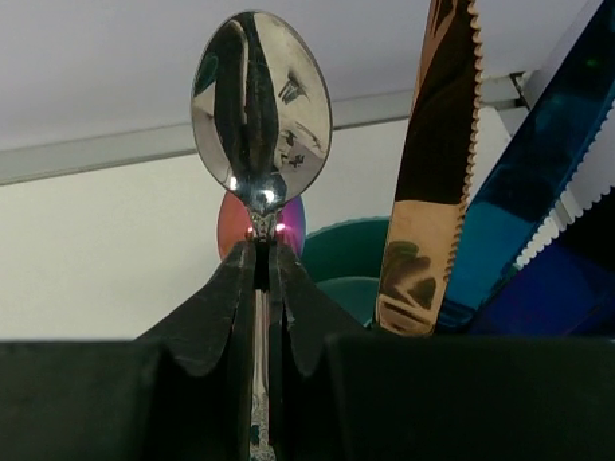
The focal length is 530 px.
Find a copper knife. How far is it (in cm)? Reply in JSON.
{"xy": [434, 157], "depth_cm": 12.6}
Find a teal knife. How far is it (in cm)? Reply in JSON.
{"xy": [548, 157], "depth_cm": 13.1}
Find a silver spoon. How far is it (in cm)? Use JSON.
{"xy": [262, 102], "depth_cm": 12.1}
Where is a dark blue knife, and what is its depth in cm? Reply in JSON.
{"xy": [588, 278], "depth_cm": 13.6}
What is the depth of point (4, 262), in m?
0.301
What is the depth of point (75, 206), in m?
0.320
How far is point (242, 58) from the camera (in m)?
0.124
